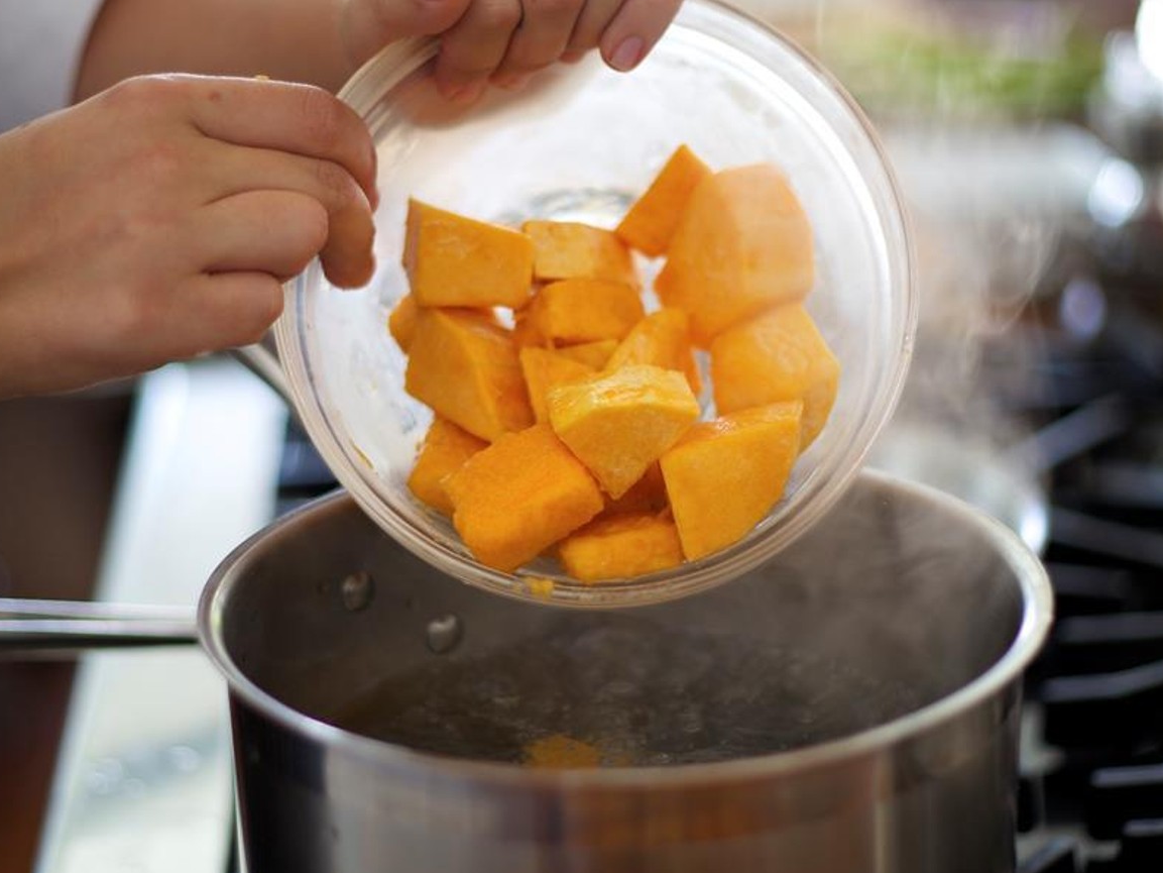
### Hey, how wide's the clear glass bowl in millimeters? A rough figure will do. Number only.
182

### Let me know whether the orange squash piece at [737, 250] exceeds 50 millimeters in width. Return a boolean.
false

### How far would I have to move to get from the orange squash piece at [737, 250] to the pot rim at [653, 775] in a straight line in millimeters? A rough figure will do. Number only.
197

### How far from the camera would you say the pot rim is in millimeters? A rough figure will do. Number only.
450

